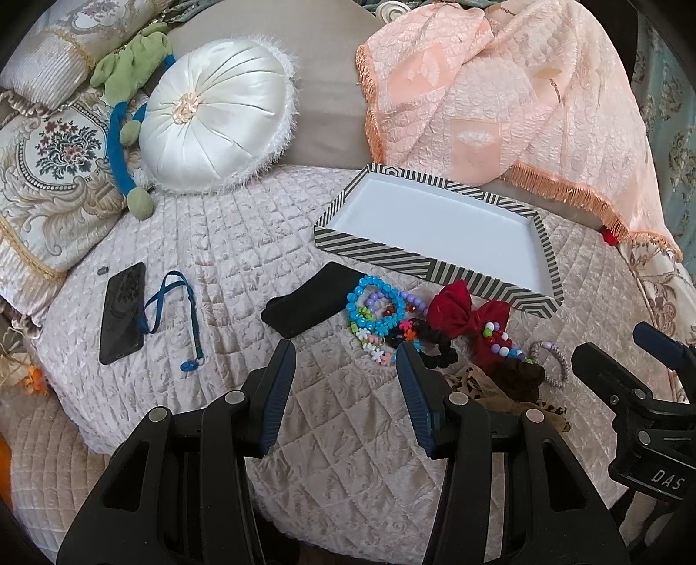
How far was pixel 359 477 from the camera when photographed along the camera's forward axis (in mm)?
173

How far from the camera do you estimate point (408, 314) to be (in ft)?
0.907

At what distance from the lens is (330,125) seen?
1.686 feet

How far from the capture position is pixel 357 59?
404 mm

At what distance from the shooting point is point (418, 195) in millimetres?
443

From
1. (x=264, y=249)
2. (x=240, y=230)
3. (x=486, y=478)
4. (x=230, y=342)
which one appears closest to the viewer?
(x=486, y=478)

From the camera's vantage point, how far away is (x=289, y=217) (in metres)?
0.406

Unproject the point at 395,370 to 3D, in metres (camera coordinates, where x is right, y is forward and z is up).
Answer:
(0.046, 0.232, -0.077)

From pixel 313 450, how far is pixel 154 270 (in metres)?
0.325

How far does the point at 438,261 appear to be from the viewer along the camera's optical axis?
28.1 centimetres

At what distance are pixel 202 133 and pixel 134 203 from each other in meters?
0.194

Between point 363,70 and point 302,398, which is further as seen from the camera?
point 363,70

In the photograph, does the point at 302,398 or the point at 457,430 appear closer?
the point at 457,430

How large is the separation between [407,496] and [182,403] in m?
0.217

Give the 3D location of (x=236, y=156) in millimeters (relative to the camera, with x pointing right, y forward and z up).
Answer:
(-196, 421, 233)

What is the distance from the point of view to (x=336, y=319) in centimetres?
27.2

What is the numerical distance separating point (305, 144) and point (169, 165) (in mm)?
307

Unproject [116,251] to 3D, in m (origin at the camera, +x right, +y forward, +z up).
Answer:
(-0.415, 0.356, 0.060)

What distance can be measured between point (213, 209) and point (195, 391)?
13.03 inches

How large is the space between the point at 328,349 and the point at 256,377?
0.161 meters

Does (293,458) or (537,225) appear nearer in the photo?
(293,458)

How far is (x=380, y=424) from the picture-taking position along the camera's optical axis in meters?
0.198

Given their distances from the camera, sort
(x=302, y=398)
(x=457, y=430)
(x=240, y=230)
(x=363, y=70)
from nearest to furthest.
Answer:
1. (x=457, y=430)
2. (x=302, y=398)
3. (x=240, y=230)
4. (x=363, y=70)
